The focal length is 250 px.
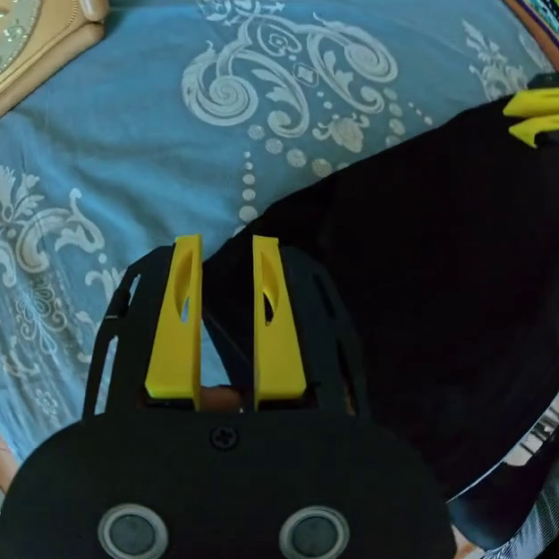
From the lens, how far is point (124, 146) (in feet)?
0.94

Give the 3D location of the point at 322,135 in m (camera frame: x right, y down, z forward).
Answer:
(0.069, -0.201, 0.322)

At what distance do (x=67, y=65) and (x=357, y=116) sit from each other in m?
0.56

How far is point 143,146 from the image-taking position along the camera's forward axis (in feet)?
0.95

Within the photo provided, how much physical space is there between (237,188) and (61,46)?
0.48 m

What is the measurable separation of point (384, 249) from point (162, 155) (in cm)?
33.4

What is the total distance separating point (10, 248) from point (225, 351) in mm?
420

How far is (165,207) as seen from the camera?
303 mm

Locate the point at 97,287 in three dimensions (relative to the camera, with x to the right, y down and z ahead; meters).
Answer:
(-0.259, 0.019, 0.298)

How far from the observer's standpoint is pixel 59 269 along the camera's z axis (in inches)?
11.29

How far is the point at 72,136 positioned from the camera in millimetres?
268

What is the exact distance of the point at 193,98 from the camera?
0.29 metres

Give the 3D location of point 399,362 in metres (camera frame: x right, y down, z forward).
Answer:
(0.182, 0.125, 0.353)

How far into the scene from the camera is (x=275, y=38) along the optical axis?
29.8cm

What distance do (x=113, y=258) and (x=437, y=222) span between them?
47.7cm

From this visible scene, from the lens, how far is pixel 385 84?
12.88 inches

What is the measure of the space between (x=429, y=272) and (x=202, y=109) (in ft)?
1.34

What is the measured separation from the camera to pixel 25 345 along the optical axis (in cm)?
28.3
